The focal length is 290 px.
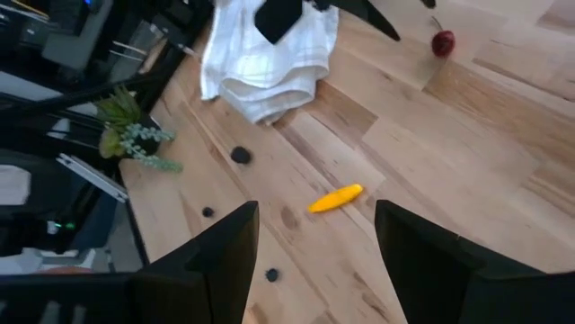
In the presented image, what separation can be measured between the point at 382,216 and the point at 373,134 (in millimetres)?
225

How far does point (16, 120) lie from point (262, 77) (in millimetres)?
463

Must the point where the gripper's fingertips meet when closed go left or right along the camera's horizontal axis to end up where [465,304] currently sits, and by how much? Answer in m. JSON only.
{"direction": "right", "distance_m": 0.025}

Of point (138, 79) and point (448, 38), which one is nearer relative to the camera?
point (448, 38)

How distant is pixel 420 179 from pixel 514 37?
148 mm

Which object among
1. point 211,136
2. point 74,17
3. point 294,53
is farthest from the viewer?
point 74,17

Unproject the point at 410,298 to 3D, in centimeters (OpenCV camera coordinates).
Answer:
(3.3, 3.8, 8.1)

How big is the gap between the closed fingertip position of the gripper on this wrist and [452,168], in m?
0.197

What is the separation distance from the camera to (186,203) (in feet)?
1.552

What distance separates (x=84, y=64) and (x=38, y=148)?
0.415 m

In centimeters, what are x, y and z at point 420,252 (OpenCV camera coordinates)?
(3.3, 2.3, 7.5)

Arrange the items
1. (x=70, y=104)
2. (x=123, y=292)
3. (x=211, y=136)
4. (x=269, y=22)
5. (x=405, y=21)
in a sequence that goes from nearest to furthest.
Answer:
(x=123, y=292) < (x=269, y=22) < (x=405, y=21) < (x=211, y=136) < (x=70, y=104)

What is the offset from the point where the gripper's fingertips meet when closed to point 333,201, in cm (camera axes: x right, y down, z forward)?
(3.2, 2.3, 19.6)

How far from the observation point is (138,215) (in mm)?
554

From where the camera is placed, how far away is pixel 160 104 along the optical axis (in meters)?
0.613

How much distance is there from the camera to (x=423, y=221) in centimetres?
8.5

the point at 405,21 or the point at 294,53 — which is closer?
the point at 405,21

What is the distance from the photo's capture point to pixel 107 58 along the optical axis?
0.904m

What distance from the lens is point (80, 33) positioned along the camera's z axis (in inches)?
36.31

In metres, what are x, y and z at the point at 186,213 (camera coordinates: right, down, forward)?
(-0.172, 0.083, 0.466)

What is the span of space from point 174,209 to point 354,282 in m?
0.333

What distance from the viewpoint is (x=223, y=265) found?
0.068 meters

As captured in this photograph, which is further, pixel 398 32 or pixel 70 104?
pixel 70 104

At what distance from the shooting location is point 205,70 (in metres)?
0.519

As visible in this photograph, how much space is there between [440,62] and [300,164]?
0.184 meters

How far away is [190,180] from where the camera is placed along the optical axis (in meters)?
0.481

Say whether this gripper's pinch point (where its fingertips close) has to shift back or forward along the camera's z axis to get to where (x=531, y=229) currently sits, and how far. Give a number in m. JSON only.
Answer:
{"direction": "forward", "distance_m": 0.106}
